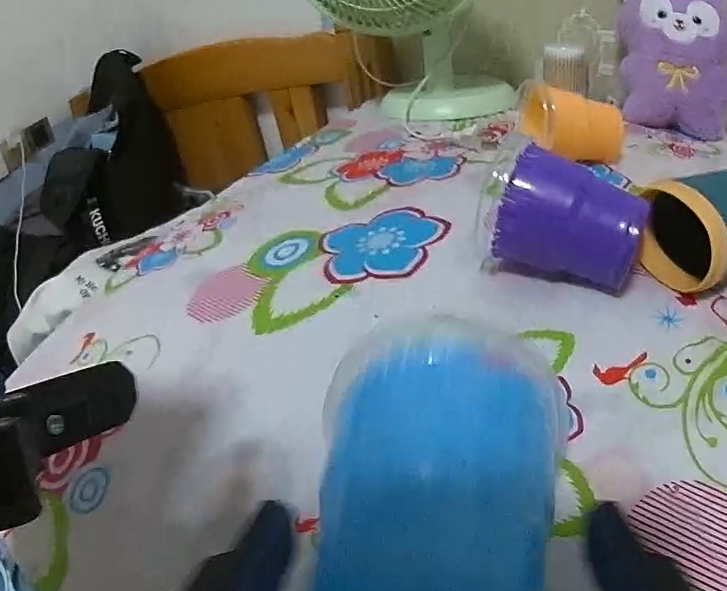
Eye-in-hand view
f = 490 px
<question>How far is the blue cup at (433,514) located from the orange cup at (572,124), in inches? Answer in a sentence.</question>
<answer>The 3D distance between the blue cup at (433,514) and the orange cup at (572,124) comes to 13.4 in.</answer>
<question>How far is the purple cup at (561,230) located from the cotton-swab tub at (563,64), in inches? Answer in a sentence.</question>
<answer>The 3D distance between the purple cup at (561,230) and the cotton-swab tub at (563,64) comes to 16.4 in.</answer>
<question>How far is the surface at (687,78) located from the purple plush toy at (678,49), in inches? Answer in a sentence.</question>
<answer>The 3D distance between the surface at (687,78) and the purple plush toy at (678,49) comes to 1.4 in.</answer>
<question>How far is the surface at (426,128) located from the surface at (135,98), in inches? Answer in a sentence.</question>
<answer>The 3D distance between the surface at (426,128) and the surface at (135,98) comes to 27.0 in.</answer>
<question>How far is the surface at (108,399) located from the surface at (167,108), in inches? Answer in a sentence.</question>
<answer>The 3D distance between the surface at (108,399) and the surface at (167,108) comes to 39.1 in.</answer>
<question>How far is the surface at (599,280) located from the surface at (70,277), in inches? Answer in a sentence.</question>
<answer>The 3D distance between the surface at (599,280) and the surface at (70,277) comes to 22.8 in.</answer>
